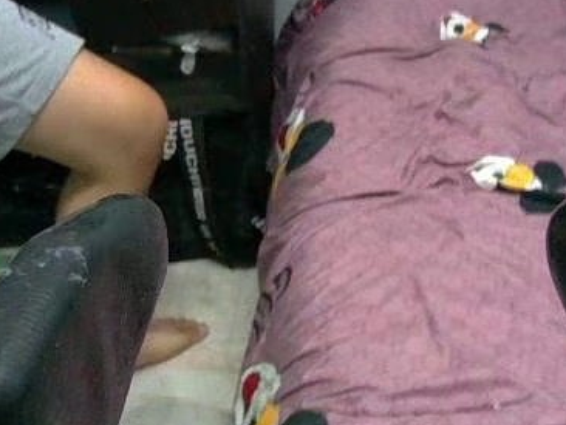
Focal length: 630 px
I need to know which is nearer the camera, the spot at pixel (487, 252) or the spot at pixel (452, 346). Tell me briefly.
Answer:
The spot at pixel (452, 346) is nearer the lens.
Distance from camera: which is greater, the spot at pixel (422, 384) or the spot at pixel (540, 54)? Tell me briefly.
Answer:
The spot at pixel (540, 54) is further.
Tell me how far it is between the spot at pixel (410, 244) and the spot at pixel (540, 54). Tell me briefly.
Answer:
Just about 22.3 inches.
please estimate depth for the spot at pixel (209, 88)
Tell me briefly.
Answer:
45.1 inches, roughly.
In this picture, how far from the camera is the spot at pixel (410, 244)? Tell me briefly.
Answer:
The camera is 26.3 inches from the spot at pixel (410, 244).
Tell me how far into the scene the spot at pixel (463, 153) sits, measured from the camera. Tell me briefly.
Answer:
Maybe 31.5 inches.
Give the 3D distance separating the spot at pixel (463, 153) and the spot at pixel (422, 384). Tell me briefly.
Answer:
Somewhere around 14.8 inches.
